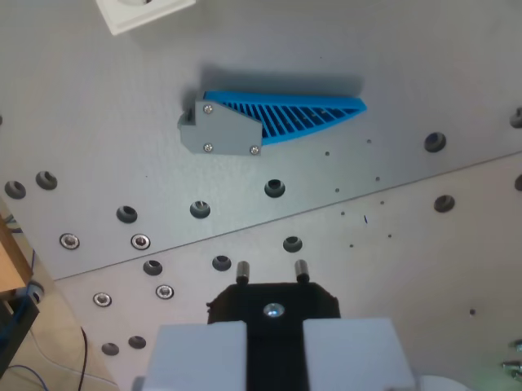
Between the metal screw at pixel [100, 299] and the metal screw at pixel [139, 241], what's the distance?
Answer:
81 mm.
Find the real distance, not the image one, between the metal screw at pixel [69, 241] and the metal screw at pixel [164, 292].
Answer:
101 mm.
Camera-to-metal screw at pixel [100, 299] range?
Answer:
494 mm.
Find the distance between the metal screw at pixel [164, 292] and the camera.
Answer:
490 mm.
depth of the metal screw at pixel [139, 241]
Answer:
463 mm.
